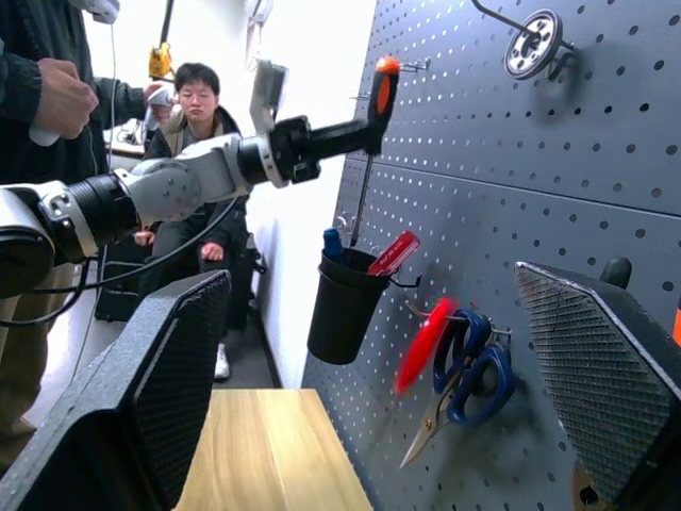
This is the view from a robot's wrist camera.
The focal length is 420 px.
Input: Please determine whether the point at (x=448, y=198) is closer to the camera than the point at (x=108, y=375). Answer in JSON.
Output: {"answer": false}
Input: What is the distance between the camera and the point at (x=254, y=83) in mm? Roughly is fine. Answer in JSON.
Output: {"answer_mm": 378}
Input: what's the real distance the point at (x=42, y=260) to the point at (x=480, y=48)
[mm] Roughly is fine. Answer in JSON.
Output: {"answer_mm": 423}
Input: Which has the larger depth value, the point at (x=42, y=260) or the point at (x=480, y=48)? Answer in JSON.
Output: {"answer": "point at (x=480, y=48)"}
